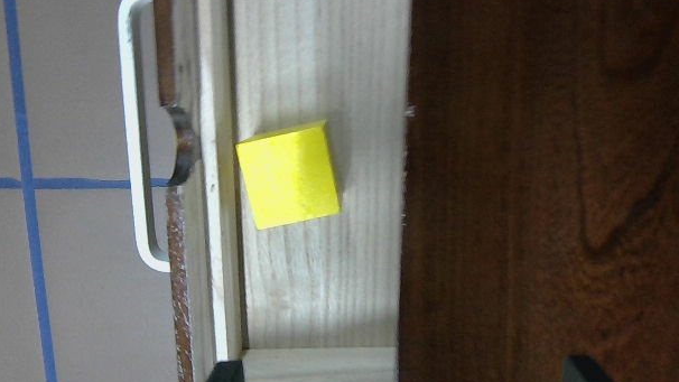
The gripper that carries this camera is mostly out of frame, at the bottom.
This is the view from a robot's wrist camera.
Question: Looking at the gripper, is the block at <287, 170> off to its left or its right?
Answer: left

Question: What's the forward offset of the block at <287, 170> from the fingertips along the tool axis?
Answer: approx. 135 millimetres

